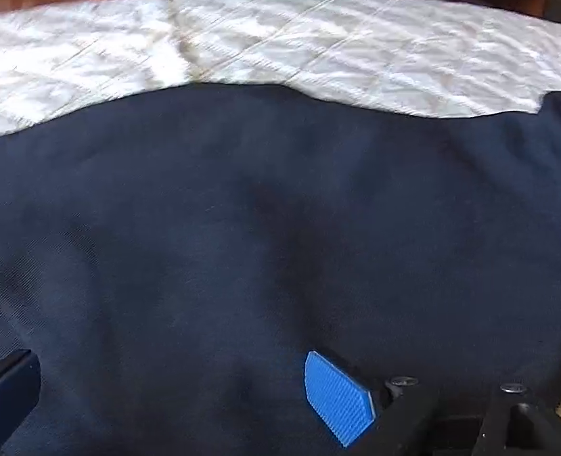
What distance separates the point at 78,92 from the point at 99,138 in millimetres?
81

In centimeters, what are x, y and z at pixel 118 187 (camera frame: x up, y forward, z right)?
(1.7, 19.7, -6.6)

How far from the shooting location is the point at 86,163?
203 mm

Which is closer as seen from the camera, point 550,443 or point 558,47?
point 550,443

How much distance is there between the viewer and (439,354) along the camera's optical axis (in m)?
0.165

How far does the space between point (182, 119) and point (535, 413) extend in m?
0.186

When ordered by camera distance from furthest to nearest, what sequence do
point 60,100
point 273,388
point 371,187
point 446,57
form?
1. point 446,57
2. point 60,100
3. point 371,187
4. point 273,388

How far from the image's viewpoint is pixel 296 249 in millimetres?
187

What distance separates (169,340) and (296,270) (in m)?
0.052

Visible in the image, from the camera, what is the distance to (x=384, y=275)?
0.610ft

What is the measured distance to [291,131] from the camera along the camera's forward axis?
0.222 meters

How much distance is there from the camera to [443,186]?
0.726ft

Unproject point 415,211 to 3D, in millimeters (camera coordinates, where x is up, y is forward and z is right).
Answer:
(7, 209, 58)

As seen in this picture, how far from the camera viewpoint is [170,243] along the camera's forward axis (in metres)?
0.182

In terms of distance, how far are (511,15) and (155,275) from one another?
54.3 centimetres

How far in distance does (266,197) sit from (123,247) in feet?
0.199

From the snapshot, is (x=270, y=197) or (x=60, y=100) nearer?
(x=270, y=197)

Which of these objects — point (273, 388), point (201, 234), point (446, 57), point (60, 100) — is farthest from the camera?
point (446, 57)

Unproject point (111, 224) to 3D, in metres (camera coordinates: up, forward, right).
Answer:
(0.001, 0.186, -0.064)

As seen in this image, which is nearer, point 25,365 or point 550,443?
point 550,443

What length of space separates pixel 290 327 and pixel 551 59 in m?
0.429

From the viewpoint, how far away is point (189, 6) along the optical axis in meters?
0.388

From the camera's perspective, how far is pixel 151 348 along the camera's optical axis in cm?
15.1
